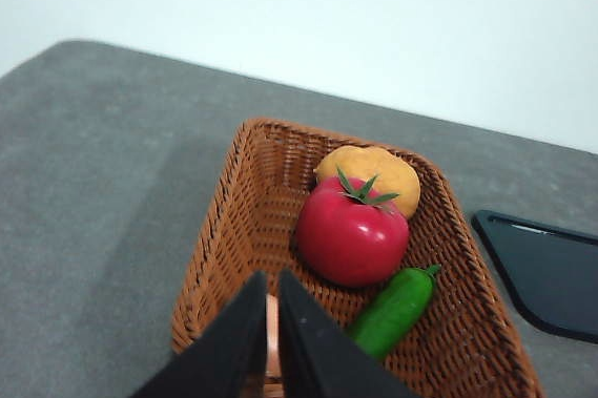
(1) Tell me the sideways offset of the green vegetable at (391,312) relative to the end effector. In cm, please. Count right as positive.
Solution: 7.6
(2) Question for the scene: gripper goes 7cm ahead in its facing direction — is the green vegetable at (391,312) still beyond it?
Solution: yep
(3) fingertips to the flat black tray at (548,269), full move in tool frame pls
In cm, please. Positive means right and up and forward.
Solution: (26.1, -17.8, 29.0)
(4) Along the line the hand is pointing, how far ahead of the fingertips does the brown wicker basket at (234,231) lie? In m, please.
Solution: 0.199
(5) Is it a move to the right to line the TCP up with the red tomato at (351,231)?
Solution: yep
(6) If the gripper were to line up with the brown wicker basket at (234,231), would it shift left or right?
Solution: left
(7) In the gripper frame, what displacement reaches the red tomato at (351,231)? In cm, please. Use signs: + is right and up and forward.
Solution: (5.3, -8.3, 18.7)
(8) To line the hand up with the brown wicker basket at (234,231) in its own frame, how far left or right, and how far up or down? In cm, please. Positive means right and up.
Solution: (-2.8, -9.0)
